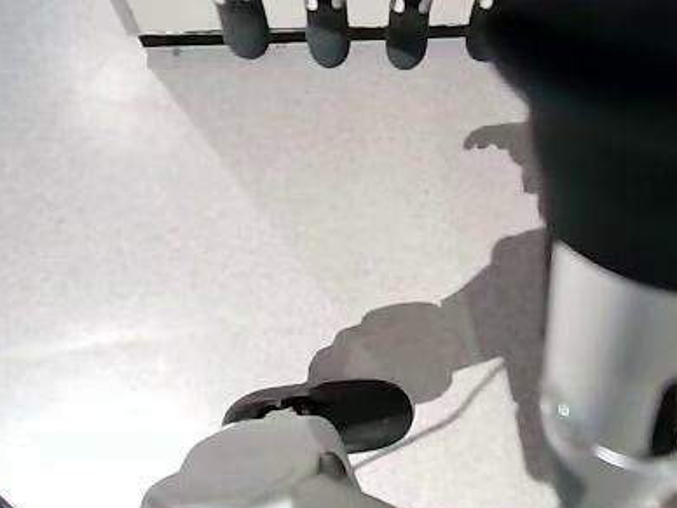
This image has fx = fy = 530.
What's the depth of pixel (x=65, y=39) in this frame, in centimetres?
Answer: 64 centimetres
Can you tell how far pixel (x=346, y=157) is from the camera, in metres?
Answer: 0.59 metres
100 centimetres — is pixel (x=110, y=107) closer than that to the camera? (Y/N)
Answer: Y
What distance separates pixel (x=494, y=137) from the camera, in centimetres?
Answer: 60 centimetres
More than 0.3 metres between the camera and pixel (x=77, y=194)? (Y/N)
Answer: Y
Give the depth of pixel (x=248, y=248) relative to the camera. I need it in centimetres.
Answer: 56 centimetres
